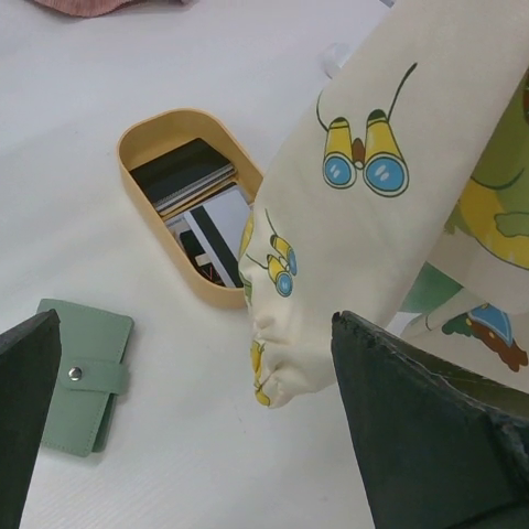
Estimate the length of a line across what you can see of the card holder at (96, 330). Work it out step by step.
True size ≈ 10.5 cm
Edge pixels: (74, 454), (86, 306)
Apparent size = √((86 − 74)² + (454 − 306)²) = 148 px
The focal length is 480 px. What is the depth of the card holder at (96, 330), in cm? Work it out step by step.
Distance = focal length × true size / apparent size = 480 × 10.5 / 148 = 34.1 cm
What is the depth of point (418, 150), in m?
0.120
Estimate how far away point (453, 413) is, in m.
0.078
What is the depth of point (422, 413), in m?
0.088
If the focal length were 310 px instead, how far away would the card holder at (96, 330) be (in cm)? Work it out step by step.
Distance = focal length × true size / apparent size = 310 × 10.5 / 148 = 22.0 cm
